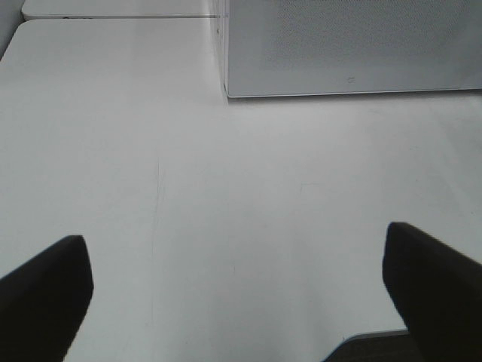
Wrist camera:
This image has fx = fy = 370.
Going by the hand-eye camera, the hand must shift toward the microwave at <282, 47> up.
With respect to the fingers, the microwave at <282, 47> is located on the right.
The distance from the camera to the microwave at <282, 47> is 47.0 cm.
